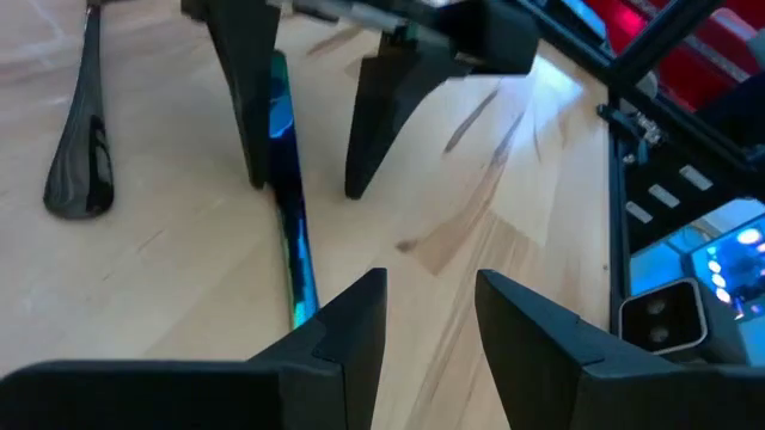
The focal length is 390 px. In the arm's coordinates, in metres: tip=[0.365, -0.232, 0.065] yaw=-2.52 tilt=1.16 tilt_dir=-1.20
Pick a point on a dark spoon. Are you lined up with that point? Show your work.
Dark spoon: pixel (78, 169)
Spot straight below the gripper: (337, 359)
Offset right in the image ≈ -0.110 m
Offset up in the image ≈ 0.051 m
Image right, in the arm's axes = (cos(yaw), sin(yaw)) = (cos(-2.52), sin(-2.52)) = (-0.813, -0.582)
Image up, in the arm's axes = (-sin(yaw), cos(yaw)) = (0.582, -0.813)
Move = offset right · image right + offset up · image up = -0.110 · (-0.813, -0.582) + 0.051 · (0.582, -0.813) = (0.119, 0.023) m
Target = tip + move = (0.365, -0.232) + (0.119, 0.023) = (0.484, -0.209) m
Distance to move = √(0.119² + 0.023²) = 0.121 m
Lined up (within 0.02 m)? 0.121 ≥ 0.02, so no
